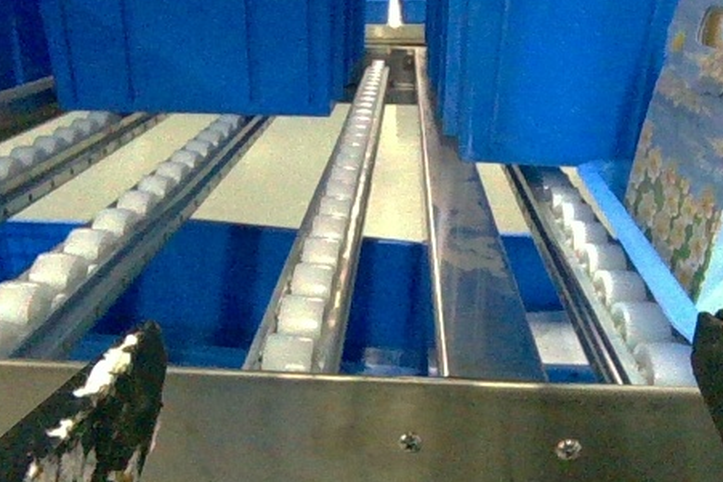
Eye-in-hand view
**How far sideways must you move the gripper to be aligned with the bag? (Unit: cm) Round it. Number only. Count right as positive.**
15

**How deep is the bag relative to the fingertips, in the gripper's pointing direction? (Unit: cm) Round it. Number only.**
18

